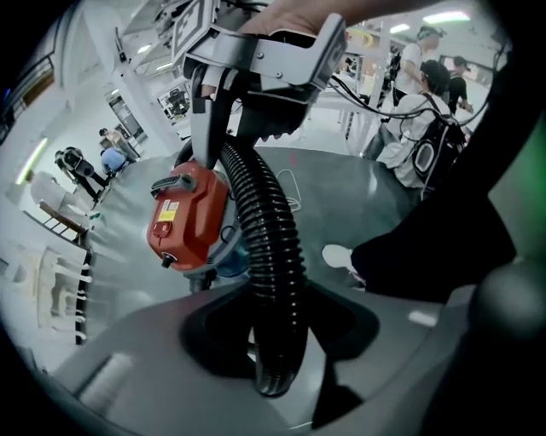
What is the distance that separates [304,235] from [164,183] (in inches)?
22.67

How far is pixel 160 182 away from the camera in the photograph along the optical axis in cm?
23.8

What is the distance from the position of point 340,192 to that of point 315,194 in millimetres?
160

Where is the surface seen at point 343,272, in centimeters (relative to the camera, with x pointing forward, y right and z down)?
(51.6, 30.1, 25.0)

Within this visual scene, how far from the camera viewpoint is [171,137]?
1147 mm

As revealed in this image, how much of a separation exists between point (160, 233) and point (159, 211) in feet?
0.22

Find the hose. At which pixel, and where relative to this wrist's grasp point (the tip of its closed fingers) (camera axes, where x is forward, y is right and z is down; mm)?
[275,242], offset (-32, -9, -38)

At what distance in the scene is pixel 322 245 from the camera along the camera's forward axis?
585 mm

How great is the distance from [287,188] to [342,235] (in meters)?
0.41

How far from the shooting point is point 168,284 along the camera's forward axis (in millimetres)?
584

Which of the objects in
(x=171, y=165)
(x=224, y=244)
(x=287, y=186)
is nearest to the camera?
(x=224, y=244)

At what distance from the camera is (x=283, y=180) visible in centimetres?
81.2

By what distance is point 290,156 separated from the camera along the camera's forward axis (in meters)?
0.92

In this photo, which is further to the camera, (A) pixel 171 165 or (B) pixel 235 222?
(A) pixel 171 165

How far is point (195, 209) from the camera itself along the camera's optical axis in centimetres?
25.6

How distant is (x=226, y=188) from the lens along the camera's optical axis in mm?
328

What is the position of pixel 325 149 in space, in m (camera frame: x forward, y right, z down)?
(1.088, 0.461, -0.637)

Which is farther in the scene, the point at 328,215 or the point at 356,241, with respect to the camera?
the point at 328,215
